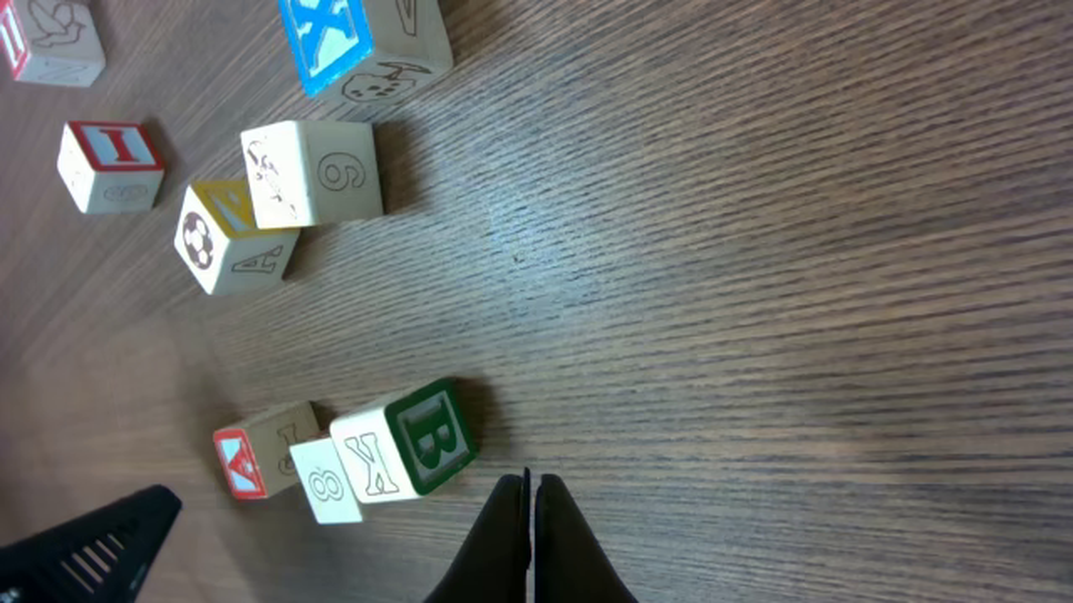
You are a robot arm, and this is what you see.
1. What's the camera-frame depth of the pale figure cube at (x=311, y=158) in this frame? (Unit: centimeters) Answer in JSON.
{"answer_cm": 15.6}
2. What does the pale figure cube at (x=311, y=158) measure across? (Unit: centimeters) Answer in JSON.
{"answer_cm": 3.8}
